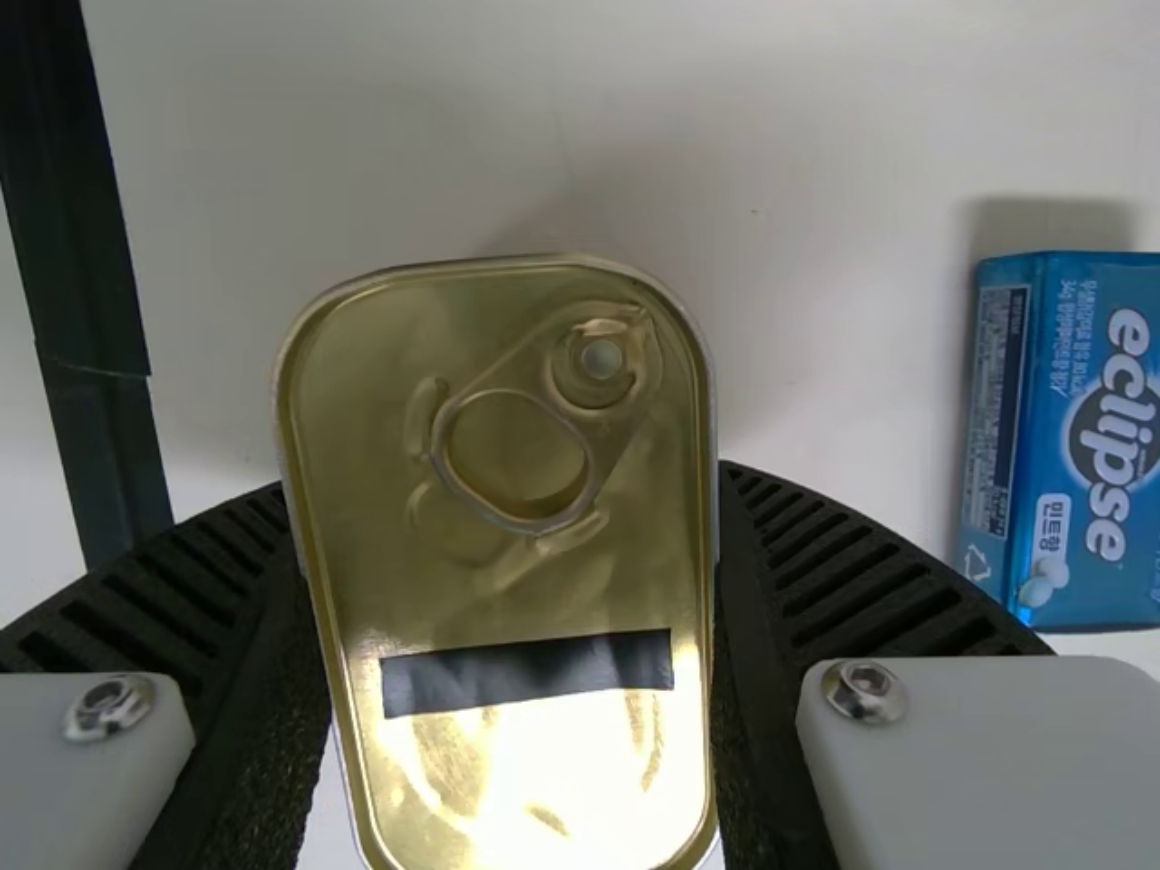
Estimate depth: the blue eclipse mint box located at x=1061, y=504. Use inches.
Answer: 5.6
